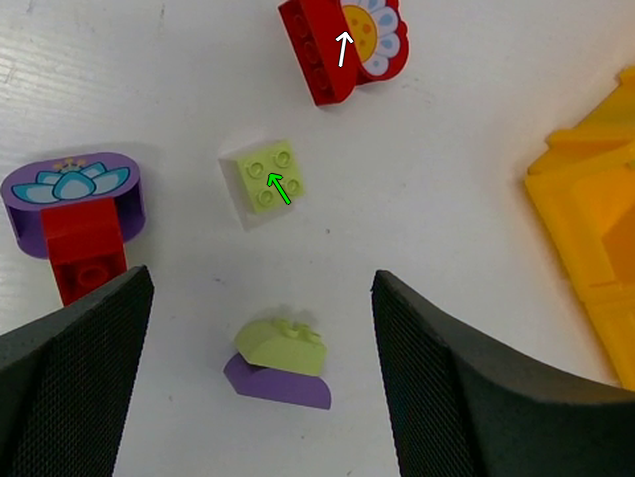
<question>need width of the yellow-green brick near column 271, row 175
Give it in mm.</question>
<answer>31 mm</answer>
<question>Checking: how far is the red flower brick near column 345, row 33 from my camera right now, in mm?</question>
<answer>291 mm</answer>
